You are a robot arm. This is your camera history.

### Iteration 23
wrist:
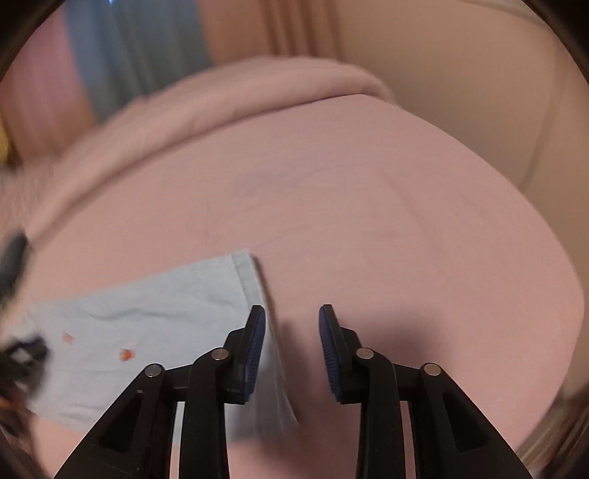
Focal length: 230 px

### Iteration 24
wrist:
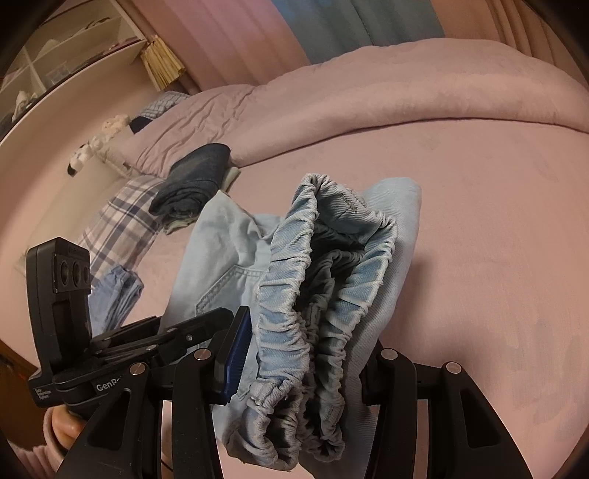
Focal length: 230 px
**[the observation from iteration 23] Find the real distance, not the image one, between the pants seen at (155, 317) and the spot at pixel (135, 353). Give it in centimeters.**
3.8 centimetres

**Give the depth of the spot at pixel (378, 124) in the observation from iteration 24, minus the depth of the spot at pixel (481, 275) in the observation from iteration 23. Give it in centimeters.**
23.3 centimetres

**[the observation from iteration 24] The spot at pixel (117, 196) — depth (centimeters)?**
63.6 centimetres

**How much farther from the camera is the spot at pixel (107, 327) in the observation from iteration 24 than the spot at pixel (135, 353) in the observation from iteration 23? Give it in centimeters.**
26.5 centimetres

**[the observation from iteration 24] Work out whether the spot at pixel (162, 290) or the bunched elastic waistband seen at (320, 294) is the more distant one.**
the spot at pixel (162, 290)

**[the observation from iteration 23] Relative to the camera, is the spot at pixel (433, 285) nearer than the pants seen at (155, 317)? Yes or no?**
yes

